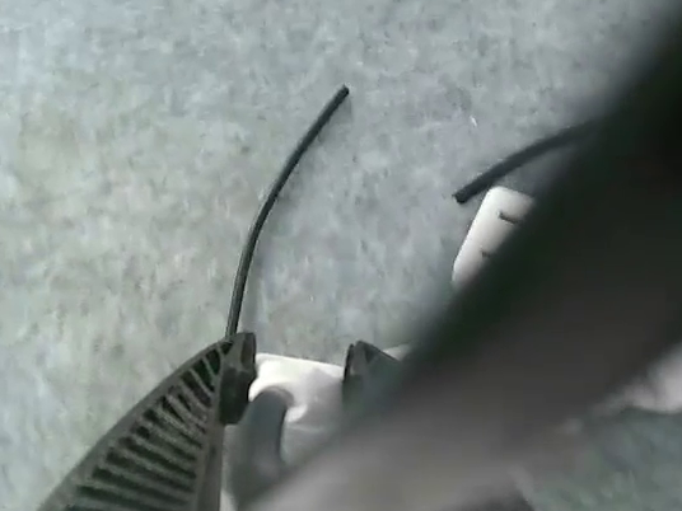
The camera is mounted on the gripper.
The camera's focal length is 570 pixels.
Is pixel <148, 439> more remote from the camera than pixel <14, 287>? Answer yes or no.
No
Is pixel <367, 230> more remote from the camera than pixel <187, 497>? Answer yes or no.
Yes
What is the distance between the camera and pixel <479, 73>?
Maybe 20.8 centimetres.
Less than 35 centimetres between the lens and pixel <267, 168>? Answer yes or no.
Yes
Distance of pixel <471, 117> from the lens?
20.2 centimetres or so.
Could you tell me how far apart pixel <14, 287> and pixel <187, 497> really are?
They're about 17.7 centimetres apart.
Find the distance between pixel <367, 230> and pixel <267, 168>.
approx 4.7 centimetres
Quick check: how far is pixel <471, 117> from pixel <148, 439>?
Roughly 15.5 centimetres.
